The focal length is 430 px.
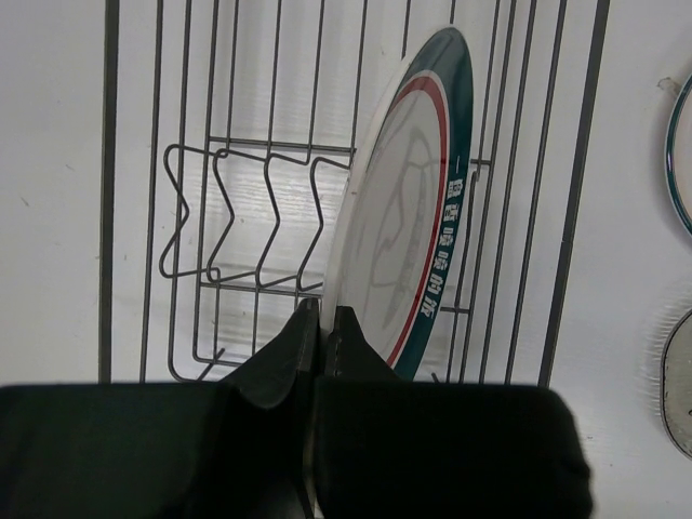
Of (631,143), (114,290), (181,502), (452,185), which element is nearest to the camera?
(181,502)

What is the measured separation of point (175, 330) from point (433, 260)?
22.5cm

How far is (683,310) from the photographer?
33.0 centimetres

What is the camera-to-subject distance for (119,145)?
0.33m

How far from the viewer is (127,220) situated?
34.1 cm

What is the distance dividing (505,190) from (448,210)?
4.06 inches

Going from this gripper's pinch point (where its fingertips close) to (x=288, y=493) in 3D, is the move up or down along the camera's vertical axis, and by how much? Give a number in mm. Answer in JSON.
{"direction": "down", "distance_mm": 22}

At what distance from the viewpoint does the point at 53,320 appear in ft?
1.16

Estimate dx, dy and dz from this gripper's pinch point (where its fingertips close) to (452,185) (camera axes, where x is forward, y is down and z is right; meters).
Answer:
(0.092, -0.061, 0.067)

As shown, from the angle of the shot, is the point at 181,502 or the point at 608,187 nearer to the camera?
the point at 181,502

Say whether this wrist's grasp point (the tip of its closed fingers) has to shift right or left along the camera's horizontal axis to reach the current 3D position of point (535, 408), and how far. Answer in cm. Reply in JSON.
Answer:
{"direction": "right", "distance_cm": 2.1}

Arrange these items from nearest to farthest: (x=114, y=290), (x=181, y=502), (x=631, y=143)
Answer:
(x=181, y=502) → (x=631, y=143) → (x=114, y=290)

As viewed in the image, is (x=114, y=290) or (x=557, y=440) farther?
(x=114, y=290)

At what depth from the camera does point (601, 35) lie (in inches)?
12.15

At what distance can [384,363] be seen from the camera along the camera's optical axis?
90 mm

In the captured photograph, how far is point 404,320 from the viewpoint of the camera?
0.24 metres

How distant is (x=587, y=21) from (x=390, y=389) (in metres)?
0.38

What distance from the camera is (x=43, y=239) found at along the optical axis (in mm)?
347

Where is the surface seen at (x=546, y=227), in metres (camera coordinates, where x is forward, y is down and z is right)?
(0.328, -0.028, 0.155)

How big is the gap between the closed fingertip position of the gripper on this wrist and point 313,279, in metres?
0.19

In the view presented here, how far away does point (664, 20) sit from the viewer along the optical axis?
305 millimetres

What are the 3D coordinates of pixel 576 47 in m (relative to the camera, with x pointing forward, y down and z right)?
(0.311, -0.160, 0.171)

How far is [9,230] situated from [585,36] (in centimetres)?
47.8

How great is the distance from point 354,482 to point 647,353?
39.3 cm

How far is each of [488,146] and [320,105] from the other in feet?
0.43

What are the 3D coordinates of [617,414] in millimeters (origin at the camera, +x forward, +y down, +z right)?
(343, 123, 222)
